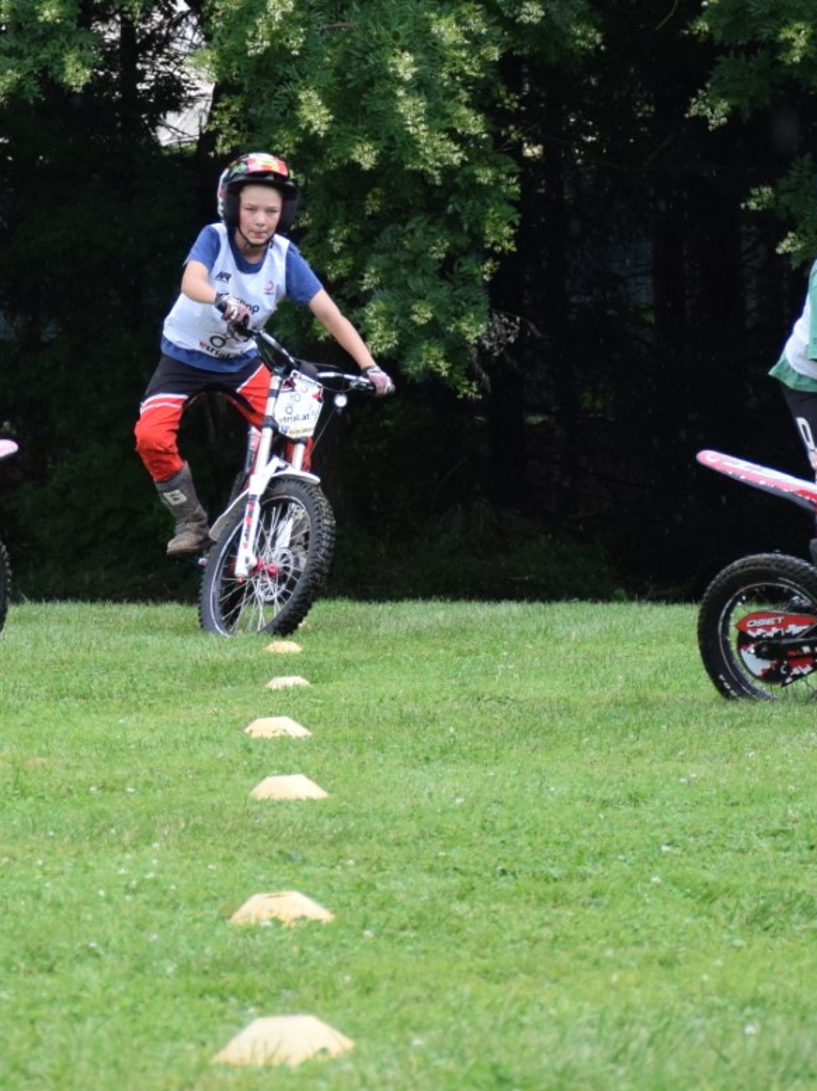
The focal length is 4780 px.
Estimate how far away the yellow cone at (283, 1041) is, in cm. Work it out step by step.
Edge pixels: (225, 1045), (355, 1045)
True size: about 20.7 cm
Apparent size = 355 - 225 = 130 px
Distance = focal length * true size / apparent size = 4780 * 20.7 / 130 = 761.1 cm
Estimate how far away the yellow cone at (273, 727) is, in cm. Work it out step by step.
Edge pixels: (244, 731), (308, 730)
True size: about 19.9 cm
Apparent size = sqrt((308 - 244)^2 + (731 - 730)^2) = 64 px
Distance = focal length * true size / apparent size = 4780 * 19.9 / 64 = 1486.3 cm
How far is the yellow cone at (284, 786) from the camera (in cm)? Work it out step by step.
Edge pixels: (249, 795), (327, 792)
True size: about 20.2 cm
Apparent size = sqrt((327 - 249)^2 + (795 - 792)^2) = 78 px
Distance = focal length * true size / apparent size = 4780 * 20.2 / 78 = 1237.9 cm
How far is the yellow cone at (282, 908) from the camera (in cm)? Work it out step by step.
Edge pixels: (229, 917), (334, 917)
True size: about 20.8 cm
Apparent size = 334 - 229 = 105 px
Distance = focal length * true size / apparent size = 4780 * 20.8 / 105 = 946.9 cm
